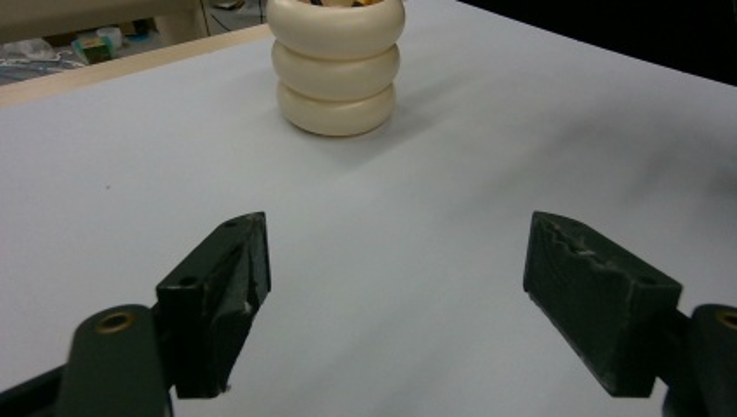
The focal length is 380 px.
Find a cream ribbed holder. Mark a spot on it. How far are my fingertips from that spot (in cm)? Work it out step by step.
Where the fingertips would meet: pixel (400, 233), depth ≈ 11.4 cm
Cream ribbed holder: pixel (334, 51), depth ≈ 25.7 cm
Ahead = object depth - fingertip depth = 25.7 - 11.4 = 14.3 cm
Right of the fingertips ≈ -3.3 cm
Down from the fingertips ≈ -11.5 cm
Straight-line distance = sqrt(ahead^2 + right^2 + down^2) = sqrt(14.3^2 + (-3.3)^2 + (-11.5)^2) = 18.6 cm
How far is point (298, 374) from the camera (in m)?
0.178
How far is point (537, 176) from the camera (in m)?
0.294
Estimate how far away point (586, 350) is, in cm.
7.8
